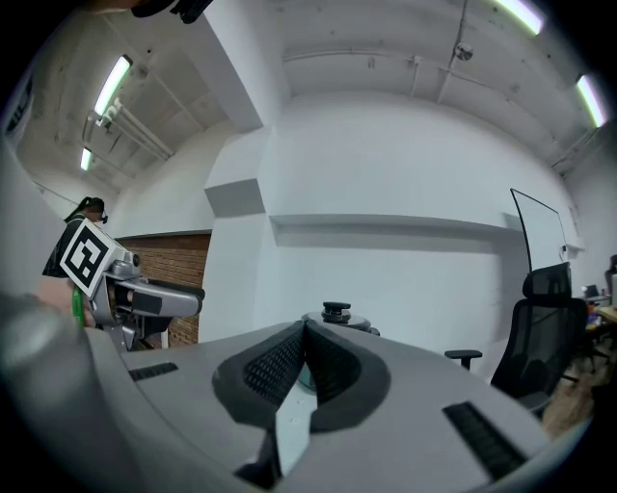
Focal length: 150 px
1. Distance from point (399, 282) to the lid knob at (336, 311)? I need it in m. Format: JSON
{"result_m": 0.514}
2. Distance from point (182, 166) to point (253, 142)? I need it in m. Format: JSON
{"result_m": 1.332}
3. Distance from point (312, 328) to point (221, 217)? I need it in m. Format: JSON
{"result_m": 0.994}
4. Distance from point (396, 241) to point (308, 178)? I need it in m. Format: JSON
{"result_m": 0.663}
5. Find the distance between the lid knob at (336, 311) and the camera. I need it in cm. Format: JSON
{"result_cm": 47.4}
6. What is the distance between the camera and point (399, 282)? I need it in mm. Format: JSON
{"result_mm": 753}
